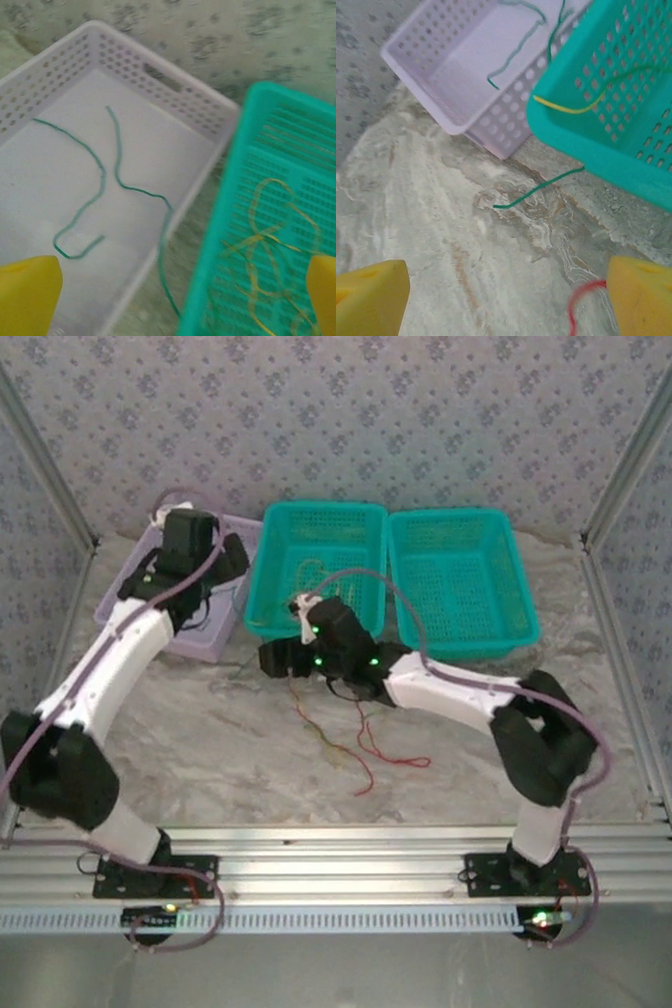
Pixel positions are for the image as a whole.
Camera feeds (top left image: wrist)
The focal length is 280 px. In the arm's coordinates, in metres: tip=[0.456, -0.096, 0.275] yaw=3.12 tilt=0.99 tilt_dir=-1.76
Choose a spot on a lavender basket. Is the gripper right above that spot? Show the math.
Lavender basket: pixel (15, 119)
Going straight down, the gripper lands at: (129, 308)
Error right in the image ≈ -0.170 m
Error up in the image ≈ 0.213 m
Image right, in the arm's axes = (cos(yaw), sin(yaw)) = (cos(3.12), sin(3.12)) = (-1.000, 0.022)
Image up, in the arm's axes = (-sin(yaw), cos(yaw)) = (-0.022, -1.000)
Move = error right × image right + error up × image up = -0.170 × (-1.000, 0.022) + 0.213 × (-0.022, -1.000) = (0.165, -0.217) m
Goal = tip + move = (0.456, -0.096) + (0.165, -0.217) = (0.621, -0.313) m
Length of the move = √(0.165² + (-0.217)²) = 0.273 m
Lined up (within 0.02 m)? 0.273 ≥ 0.02, so no
